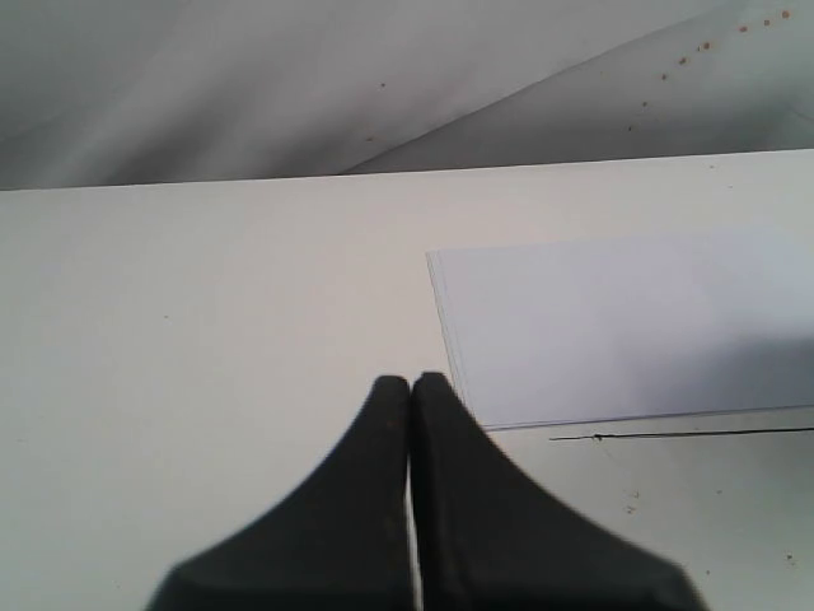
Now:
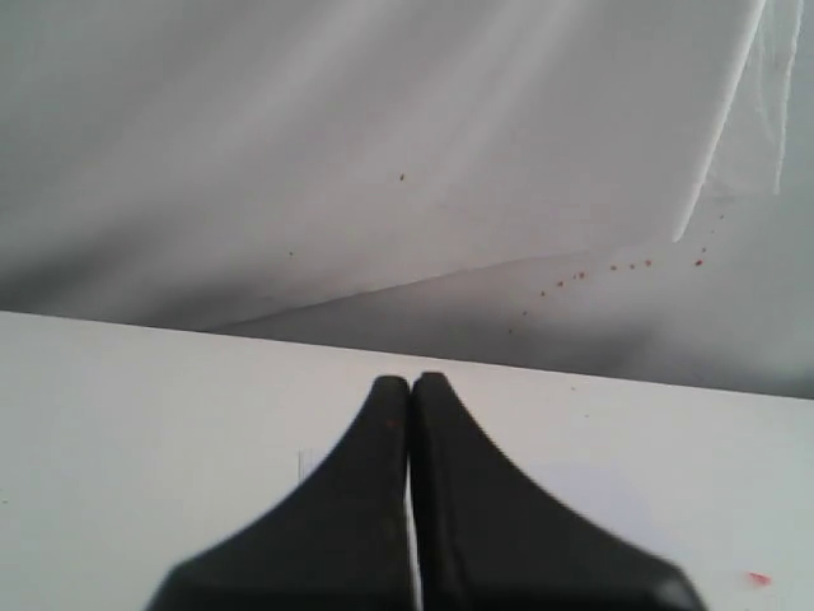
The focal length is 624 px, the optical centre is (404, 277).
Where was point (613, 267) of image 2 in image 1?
[743, 29]
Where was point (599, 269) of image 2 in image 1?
[727, 33]
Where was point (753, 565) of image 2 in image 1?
out of view
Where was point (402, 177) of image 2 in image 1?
out of view
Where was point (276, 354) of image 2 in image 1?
[387, 181]
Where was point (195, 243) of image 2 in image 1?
[286, 92]
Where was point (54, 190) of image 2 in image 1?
[144, 61]
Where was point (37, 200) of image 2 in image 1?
[132, 75]
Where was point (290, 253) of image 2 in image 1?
[381, 85]
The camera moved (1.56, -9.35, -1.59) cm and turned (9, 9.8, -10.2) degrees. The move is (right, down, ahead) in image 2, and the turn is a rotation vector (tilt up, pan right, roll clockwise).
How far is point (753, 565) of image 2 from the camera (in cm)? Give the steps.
Match in image 1: out of view, so can't triangulate
Depth by eye: about 54.1 cm
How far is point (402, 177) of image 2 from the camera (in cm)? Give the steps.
Match in image 1: out of view, so can't triangulate
Depth by eye: about 74.1 cm
